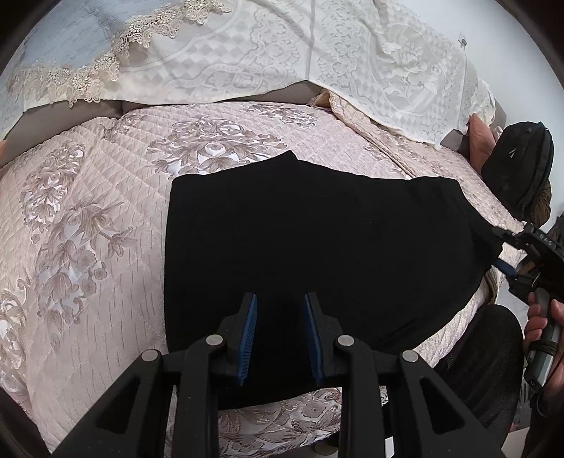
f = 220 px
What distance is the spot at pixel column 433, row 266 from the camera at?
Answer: Approx. 18.2cm.
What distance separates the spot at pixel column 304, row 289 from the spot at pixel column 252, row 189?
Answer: Approx. 10.6cm.
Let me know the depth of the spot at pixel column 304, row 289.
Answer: Approx. 15.0cm.
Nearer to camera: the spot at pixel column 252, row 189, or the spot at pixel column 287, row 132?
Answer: The spot at pixel column 252, row 189.
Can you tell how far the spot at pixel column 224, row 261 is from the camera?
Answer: Approx. 15.2cm.
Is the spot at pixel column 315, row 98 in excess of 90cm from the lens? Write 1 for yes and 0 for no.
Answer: 0
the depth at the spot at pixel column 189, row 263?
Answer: Approx. 14.6cm.
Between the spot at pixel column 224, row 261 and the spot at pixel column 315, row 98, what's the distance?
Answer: Approx. 52.0cm.
